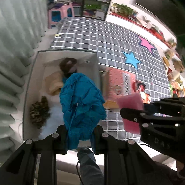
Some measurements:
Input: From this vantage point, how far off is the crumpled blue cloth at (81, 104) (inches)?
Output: Approximately 3.2 inches.
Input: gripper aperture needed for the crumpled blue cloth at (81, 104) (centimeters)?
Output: It measures about 3.9 centimeters.
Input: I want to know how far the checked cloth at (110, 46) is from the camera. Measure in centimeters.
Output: Somewhere near 39.3 centimeters.
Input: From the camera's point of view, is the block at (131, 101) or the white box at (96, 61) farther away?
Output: the white box
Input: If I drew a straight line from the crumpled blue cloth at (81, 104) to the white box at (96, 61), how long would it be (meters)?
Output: I'd say 0.225 meters.
